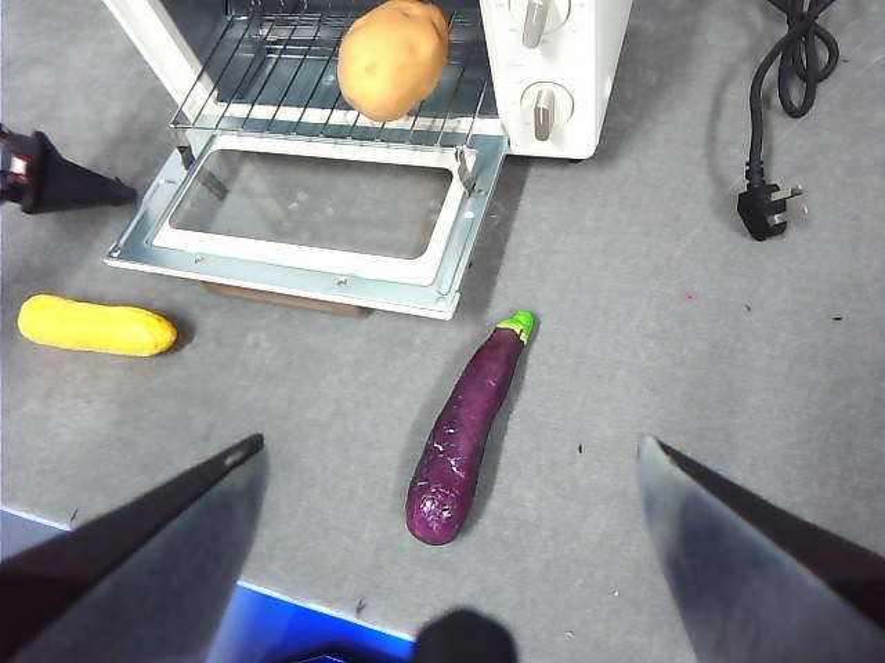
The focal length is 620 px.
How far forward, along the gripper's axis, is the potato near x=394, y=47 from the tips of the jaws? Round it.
32 cm
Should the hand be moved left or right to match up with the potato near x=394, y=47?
left
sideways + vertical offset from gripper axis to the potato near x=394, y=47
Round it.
4 cm left; 10 cm up
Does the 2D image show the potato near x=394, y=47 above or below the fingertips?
above
